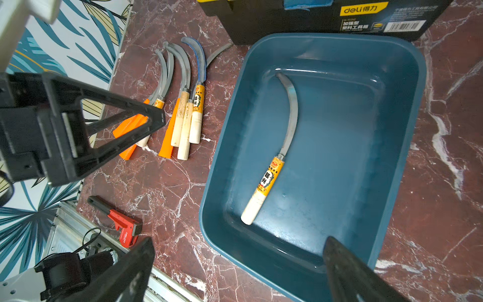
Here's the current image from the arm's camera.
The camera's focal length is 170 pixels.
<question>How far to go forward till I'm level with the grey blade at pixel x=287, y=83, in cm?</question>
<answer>28.7 centimeters more.</answer>
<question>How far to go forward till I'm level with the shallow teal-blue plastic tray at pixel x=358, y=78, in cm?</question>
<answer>24.8 centimeters more.</answer>
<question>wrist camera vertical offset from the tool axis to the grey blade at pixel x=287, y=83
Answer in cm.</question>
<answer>Estimate: 4.6 centimeters up.</answer>
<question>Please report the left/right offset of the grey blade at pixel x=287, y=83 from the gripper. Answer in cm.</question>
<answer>Close to 9.5 centimeters right.</answer>
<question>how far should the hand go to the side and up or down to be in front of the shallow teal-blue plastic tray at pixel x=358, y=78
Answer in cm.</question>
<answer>Shift it 20.4 centimeters right and 5.9 centimeters up.</answer>
